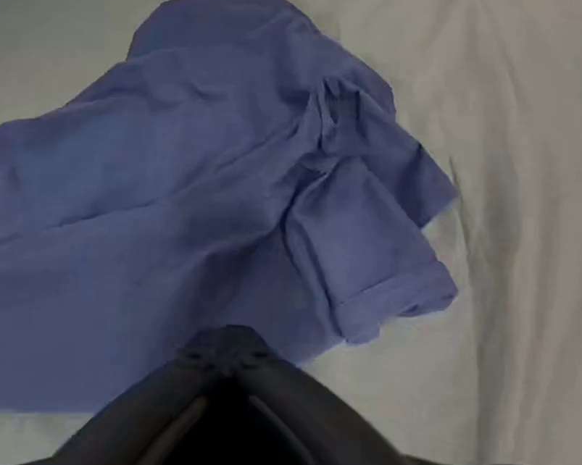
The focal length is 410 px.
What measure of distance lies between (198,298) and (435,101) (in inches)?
9.08

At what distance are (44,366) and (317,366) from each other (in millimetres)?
189

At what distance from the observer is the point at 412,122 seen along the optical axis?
0.300m

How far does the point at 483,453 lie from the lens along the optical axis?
19.5 centimetres

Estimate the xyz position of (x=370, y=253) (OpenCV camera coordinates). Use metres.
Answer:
(0.047, 0.013, 0.246)

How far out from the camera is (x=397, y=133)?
0.282m

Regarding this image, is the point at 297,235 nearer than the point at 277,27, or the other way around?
the point at 297,235

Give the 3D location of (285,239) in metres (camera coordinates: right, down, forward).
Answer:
(-0.003, 0.004, 0.264)

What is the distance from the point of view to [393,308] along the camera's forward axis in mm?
233

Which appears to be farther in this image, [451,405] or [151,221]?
[151,221]

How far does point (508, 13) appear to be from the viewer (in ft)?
1.100

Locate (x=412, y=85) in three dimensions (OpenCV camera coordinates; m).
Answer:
(0.103, -0.116, 0.316)

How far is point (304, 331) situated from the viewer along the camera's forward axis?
0.237 metres

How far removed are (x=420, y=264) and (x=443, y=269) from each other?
0.051 feet

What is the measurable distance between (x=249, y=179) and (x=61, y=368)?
0.624 feet

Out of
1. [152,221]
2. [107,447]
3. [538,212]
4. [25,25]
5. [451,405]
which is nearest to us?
[107,447]

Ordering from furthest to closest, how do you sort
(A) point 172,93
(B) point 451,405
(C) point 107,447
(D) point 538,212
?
(A) point 172,93
(D) point 538,212
(B) point 451,405
(C) point 107,447

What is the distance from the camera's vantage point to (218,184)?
29.0 centimetres

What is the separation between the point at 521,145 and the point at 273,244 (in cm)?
19.4

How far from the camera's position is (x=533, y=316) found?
0.222 meters

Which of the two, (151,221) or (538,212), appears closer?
(538,212)

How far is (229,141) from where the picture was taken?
0.314 m

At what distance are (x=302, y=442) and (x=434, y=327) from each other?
0.599ft
